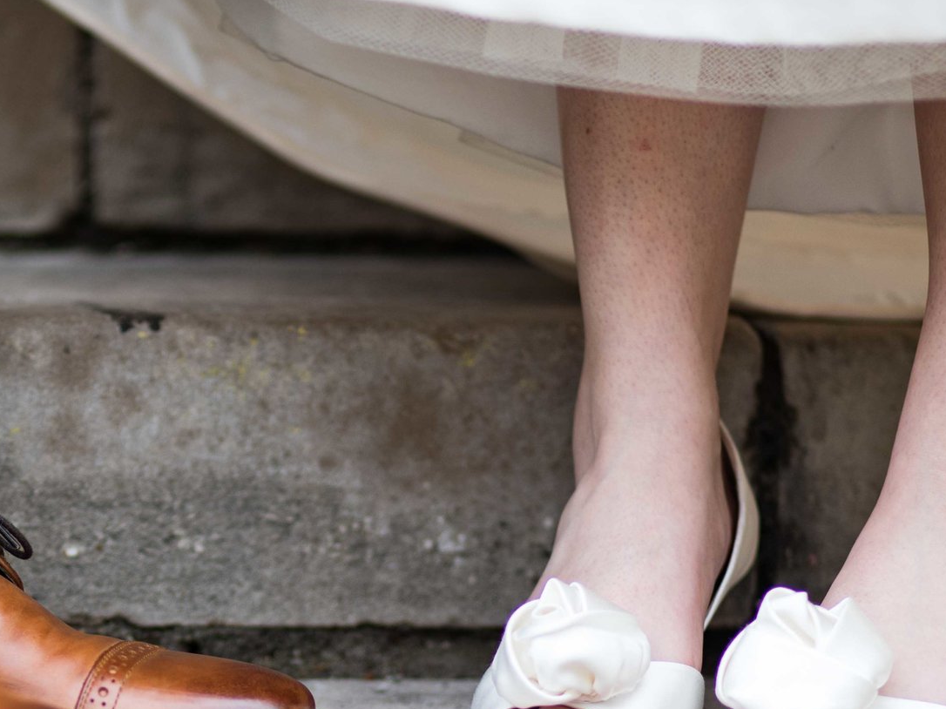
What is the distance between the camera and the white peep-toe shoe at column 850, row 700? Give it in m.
Maybe 0.905 m.
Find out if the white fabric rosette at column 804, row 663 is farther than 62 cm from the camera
yep
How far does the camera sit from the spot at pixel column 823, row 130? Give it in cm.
It's roughly 112.2 cm from the lens.
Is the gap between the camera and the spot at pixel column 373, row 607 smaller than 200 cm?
yep
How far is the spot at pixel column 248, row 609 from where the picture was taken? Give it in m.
1.132 m or so.
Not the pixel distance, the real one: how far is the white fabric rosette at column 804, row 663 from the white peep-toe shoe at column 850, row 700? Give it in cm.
Around 2.2 cm.
